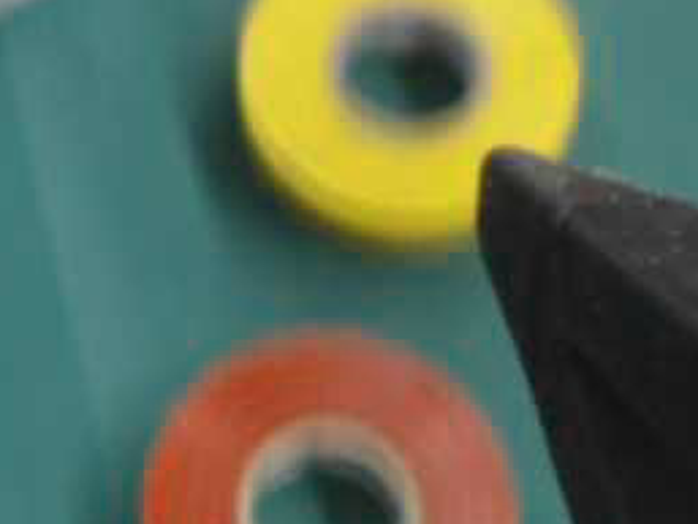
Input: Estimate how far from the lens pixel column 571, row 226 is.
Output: 14.0 centimeters.
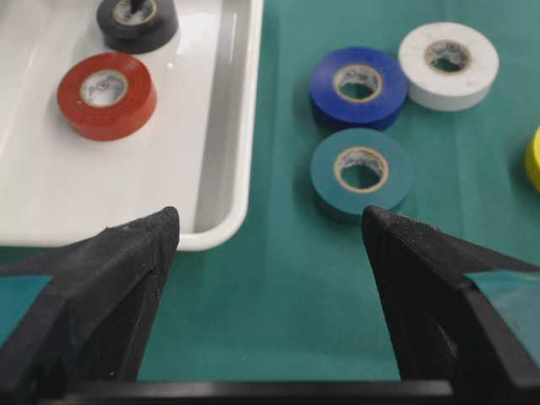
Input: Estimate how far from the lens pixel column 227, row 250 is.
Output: 37.0 centimeters.
